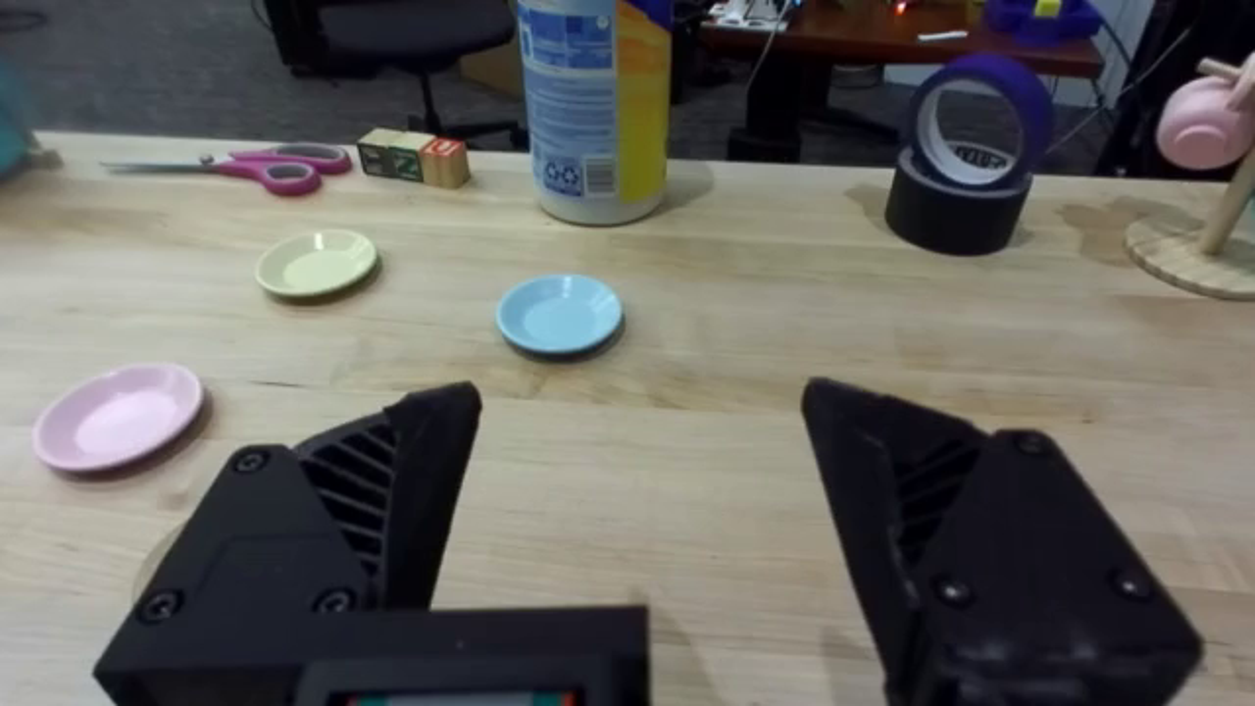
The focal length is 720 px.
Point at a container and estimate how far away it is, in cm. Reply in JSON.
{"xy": [595, 42], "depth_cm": 46.1}
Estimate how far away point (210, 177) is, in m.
0.610
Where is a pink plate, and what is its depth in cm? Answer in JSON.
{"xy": [128, 410], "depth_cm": 39.1}
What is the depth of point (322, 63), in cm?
308.4
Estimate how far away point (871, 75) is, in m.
3.008
